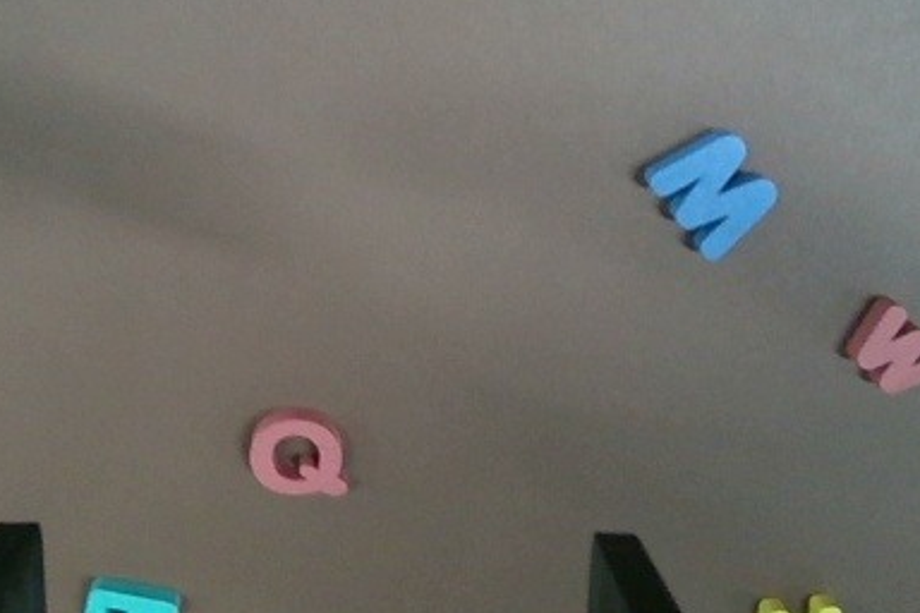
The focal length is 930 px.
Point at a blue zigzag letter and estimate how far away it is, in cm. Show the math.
Location: (717, 202)
Edges: (674, 220), (739, 170)
Span in the image = √((739 - 674)² + (220 - 170)²) = 82 px
Physical span ≈ 2.8 cm
Depth = focal length × physical span / span in the image = 930 × 2.8 / 82 = 31.8 cm
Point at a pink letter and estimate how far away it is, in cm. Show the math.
Location: (312, 472)
Edges: (250, 452), (343, 452)
Span in the image = 343 - 250 = 93 px
Physical span ≈ 3.3 cm
Depth = focal length × physical span / span in the image = 930 × 3.3 / 93 = 33.0 cm
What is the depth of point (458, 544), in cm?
35.4
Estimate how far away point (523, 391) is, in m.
0.332
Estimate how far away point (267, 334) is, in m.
0.321
